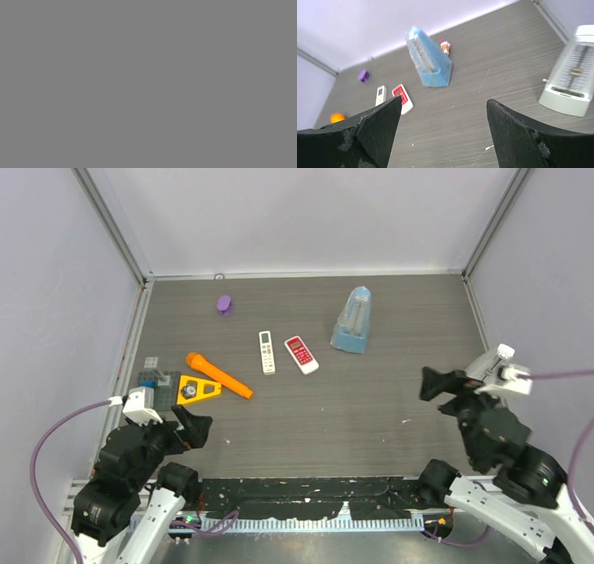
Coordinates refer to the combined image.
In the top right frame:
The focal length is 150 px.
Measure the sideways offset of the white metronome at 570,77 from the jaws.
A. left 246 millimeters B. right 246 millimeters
B

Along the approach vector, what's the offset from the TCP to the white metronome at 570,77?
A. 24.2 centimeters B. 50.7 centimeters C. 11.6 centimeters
C

